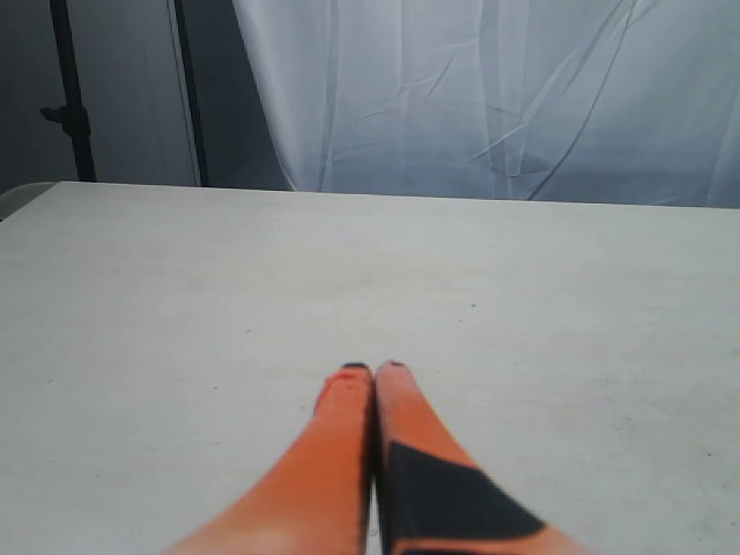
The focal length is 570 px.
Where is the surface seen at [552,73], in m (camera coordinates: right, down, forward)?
(0.226, -0.220, 0.708)

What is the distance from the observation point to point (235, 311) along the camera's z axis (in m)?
0.484

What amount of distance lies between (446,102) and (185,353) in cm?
47.1

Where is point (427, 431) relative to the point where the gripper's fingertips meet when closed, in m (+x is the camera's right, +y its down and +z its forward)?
(0.007, -0.004, -0.032)

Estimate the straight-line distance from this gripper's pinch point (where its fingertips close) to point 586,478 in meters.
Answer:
0.277

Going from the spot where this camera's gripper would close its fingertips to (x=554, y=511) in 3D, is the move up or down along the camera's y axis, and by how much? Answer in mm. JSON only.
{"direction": "down", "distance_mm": 114}

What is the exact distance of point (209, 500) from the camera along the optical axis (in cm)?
32.5

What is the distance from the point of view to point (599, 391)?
40.7cm

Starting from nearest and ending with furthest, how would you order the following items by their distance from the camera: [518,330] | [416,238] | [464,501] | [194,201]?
[464,501], [518,330], [416,238], [194,201]

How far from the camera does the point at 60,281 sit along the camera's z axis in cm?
52.0

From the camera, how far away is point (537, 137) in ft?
2.456

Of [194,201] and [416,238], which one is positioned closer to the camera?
[416,238]

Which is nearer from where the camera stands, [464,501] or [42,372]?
[464,501]

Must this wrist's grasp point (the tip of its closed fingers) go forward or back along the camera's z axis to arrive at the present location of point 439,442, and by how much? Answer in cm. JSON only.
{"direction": "back", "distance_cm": 3.4}

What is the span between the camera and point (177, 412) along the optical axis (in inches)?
15.05

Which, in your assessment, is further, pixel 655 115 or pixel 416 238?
pixel 655 115

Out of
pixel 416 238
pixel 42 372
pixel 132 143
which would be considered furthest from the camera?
pixel 132 143

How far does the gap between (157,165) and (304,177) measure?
0.429 m

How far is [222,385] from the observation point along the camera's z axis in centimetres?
40.5

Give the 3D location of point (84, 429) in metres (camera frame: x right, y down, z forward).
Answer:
(-0.181, 0.114, 0.368)

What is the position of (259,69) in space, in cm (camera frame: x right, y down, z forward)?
(-13.8, -23.0, 72.3)

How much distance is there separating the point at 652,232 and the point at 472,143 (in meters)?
0.251

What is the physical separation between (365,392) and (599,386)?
35.9 centimetres

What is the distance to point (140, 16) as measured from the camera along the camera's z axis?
0.944m

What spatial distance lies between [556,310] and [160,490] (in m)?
0.337

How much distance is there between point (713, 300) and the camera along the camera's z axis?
0.512 meters

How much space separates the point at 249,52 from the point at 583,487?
0.609 meters
